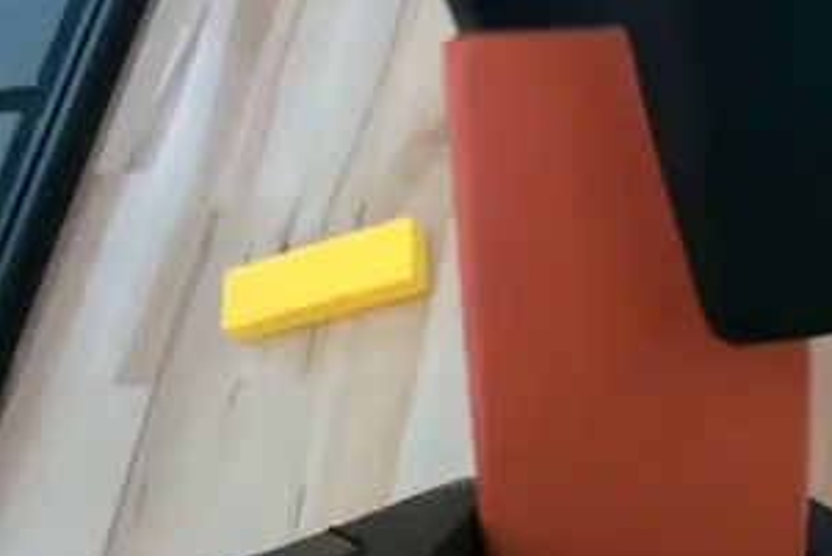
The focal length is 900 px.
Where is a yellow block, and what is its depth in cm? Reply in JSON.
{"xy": [346, 275], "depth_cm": 36.3}
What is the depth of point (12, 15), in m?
2.224
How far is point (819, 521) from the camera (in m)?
0.094
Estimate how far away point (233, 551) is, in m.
0.349
